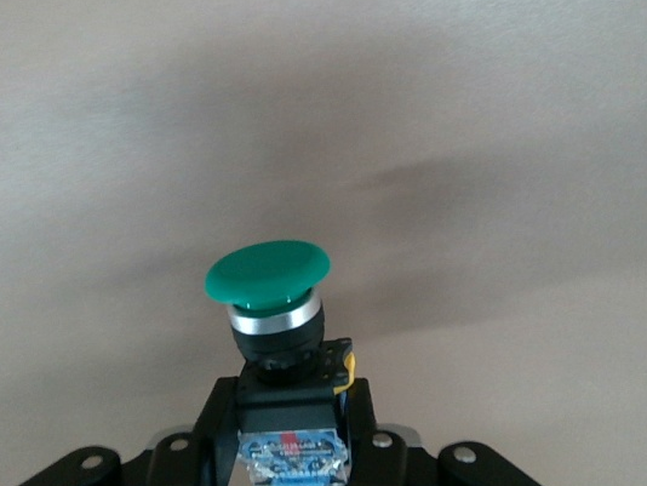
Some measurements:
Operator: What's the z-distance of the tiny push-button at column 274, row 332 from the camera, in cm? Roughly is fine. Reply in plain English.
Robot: The tiny push-button at column 274, row 332 is at a depth of 14 cm.
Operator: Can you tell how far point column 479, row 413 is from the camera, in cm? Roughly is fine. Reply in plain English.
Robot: The depth of point column 479, row 413 is 24 cm.
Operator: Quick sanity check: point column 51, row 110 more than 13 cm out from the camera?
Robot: yes
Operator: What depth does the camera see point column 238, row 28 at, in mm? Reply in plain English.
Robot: Seen from the camera, point column 238, row 28 lies at a depth of 174 mm.
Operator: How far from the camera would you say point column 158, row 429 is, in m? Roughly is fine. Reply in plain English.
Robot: From the lens, point column 158, row 429 is about 0.27 m away.
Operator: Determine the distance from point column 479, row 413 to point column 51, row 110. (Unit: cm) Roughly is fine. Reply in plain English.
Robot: Straight-line distance, point column 479, row 413 to point column 51, row 110: 24 cm.
